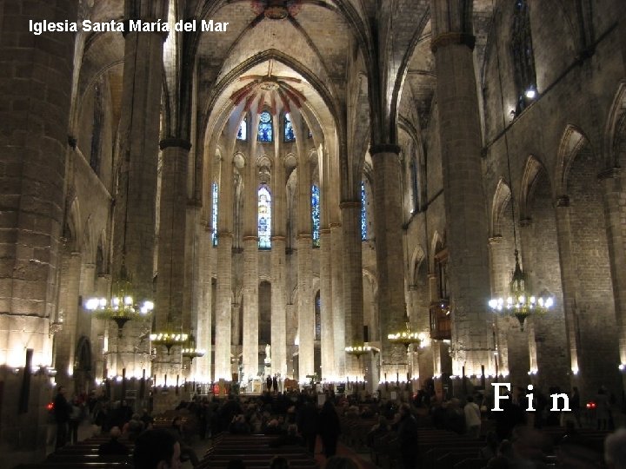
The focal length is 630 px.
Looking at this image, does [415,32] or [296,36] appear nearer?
[415,32]

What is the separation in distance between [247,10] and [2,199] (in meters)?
29.1

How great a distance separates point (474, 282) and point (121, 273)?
876 cm

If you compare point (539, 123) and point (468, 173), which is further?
point (539, 123)

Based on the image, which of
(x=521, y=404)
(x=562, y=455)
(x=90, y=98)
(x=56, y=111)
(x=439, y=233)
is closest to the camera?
(x=562, y=455)

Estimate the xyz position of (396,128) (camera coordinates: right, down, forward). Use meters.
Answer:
(3.64, -4.64, 27.84)

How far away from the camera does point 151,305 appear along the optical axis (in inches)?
648

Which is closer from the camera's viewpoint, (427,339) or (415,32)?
(415,32)

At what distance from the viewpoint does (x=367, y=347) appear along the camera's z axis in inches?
1326

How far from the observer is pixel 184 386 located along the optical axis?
1081 inches

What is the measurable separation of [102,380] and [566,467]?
103 ft

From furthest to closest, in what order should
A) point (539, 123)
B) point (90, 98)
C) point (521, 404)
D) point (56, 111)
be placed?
1. point (90, 98)
2. point (539, 123)
3. point (521, 404)
4. point (56, 111)

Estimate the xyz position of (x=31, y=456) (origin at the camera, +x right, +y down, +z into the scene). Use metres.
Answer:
(-3.54, 2.80, 7.98)

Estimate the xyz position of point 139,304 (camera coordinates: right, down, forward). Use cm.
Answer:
(-442, 178, 1617)

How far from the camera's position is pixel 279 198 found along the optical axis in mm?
45219

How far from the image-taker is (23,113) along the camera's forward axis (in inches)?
344

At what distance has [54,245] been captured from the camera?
8.84 m

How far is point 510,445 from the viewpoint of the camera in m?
6.05

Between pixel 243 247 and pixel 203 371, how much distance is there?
39.8 ft

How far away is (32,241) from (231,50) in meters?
29.9

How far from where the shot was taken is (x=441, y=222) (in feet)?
113

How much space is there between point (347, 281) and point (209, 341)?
32.7 feet

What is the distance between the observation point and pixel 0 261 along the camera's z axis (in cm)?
828
